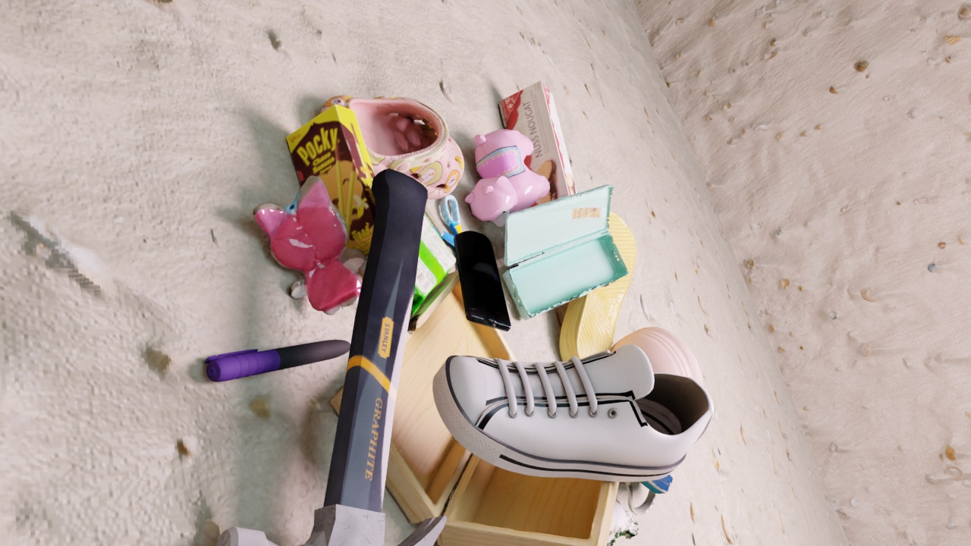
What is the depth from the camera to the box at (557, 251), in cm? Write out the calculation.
Edge pixels: (503, 278), (615, 243)
Real span across the view ~ 14.9 cm
Span in pixels = sqrt((615 - 503)**2 + (278 - 243)**2) = 117 px
Focal length ~ 700 px
Depth = focal length * real span / span in pixels = 700 * 14.9 / 117 = 89.1 cm
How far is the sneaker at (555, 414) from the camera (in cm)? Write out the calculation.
Edge pixels: (438, 412), (713, 412)
Real span across the view ~ 21.5 cm
Span in pixels = 713 - 438 = 275 px
Depth = focal length * real span / span in pixels = 700 * 21.5 / 275 = 54.7 cm
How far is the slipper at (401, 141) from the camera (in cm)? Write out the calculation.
Edge pixels: (324, 103), (465, 170)
Real span across the view ~ 15.6 cm
Span in pixels = sqrt((465 - 324)**2 + (170 - 103)**2) = 156 px
Depth = focal length * real span / span in pixels = 700 * 15.6 / 156 = 70.0 cm
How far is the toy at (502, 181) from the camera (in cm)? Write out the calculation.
Edge pixels: (497, 130), (496, 220)
Real span across the view ~ 11.4 cm
Span in pixels = sqrt((497 - 496)**2 + (220 - 130)**2) = 90 px
Depth = focal length * real span / span in pixels = 700 * 11.4 / 90 = 88.7 cm
